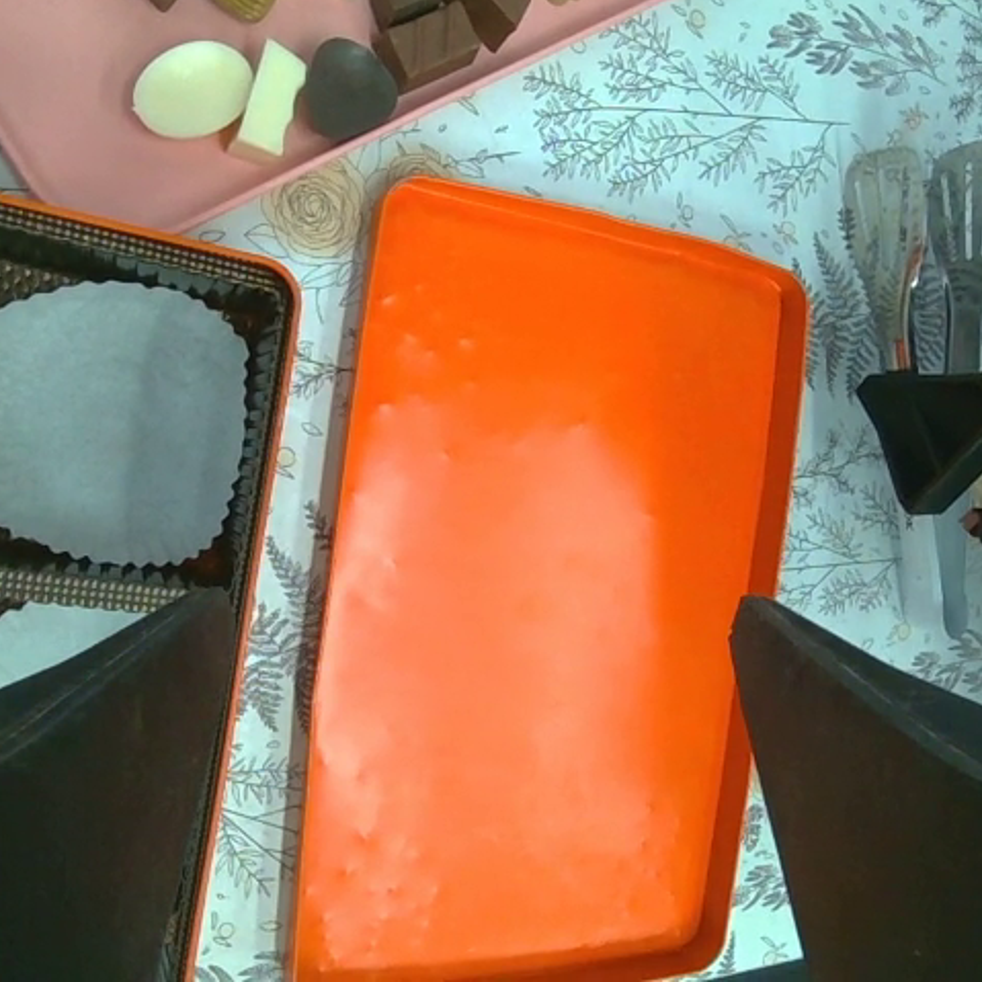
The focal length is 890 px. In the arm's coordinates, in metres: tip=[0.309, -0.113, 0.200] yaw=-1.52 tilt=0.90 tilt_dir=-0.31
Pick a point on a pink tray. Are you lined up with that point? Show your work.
Pink tray: pixel (50, 54)
Going straight down, the gripper lands at: (279, 527)
Error right in the picture ≈ -0.074 m
Error up in the picture ≈ 0.156 m
Picture right, in the arm's axes = (cos(yaw), sin(yaw)) = (cos(-1.52), sin(-1.52)) = (0.051, -0.999)
Picture up, in the arm's axes = (-sin(yaw), cos(yaw)) = (0.999, 0.051)
Move = error right · picture right + error up · picture up = -0.074 · (0.051, -0.999) + 0.156 · (0.999, 0.051) = (0.152, 0.082) m
Goal = tip + move = (0.309, -0.113) + (0.152, 0.082) = (0.461, -0.031) m
Distance to move = √(0.152² + 0.082²) = 0.173 m
Lined up (within 0.02 m)? 0.173 ≥ 0.02, so no
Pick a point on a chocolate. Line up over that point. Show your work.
Chocolate: pixel (431, 48)
Going straight down, the gripper lands at: (279, 527)
Error right in the picture ≈ 0.051 m
Error up in the picture ≈ 0.174 m
Picture right, in the arm's axes = (cos(yaw), sin(yaw)) = (cos(-1.52), sin(-1.52)) = (0.051, -0.999)
Picture up, in the arm's axes = (-sin(yaw), cos(yaw)) = (0.999, 0.051)
Move = error right · picture right + error up · picture up = 0.051 · (0.051, -0.999) + 0.174 · (0.999, 0.051) = (0.176, -0.042) m
Goal = tip + move = (0.309, -0.113) + (0.176, -0.042) = (0.485, -0.155) m
Distance to move = √(0.176² + (-0.042)²) = 0.181 m
Lined up to begin with (within 0.02 m)? 0.181 ≥ 0.02, so no
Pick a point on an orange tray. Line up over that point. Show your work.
Orange tray: pixel (568, 458)
Going straight down, the gripper lands at: (279, 527)
Error right in the picture ≈ 0.119 m
Error up in the picture ≈ 0.026 m
Picture right, in the arm's axes = (cos(yaw), sin(yaw)) = (cos(-1.52), sin(-1.52)) = (0.051, -0.999)
Picture up, in the arm's axes = (-sin(yaw), cos(yaw)) = (0.999, 0.051)
Move = error right · picture right + error up · picture up = 0.119 · (0.051, -0.999) + 0.026 · (0.999, 0.051) = (0.032, -0.118) m
Goal = tip + move = (0.309, -0.113) + (0.032, -0.118) = (0.341, -0.231) m
Distance to move = √(0.032² + (-0.118)²) = 0.122 m
Lined up to begin with (within 0.02 m)? 0.122 ≥ 0.02, so no
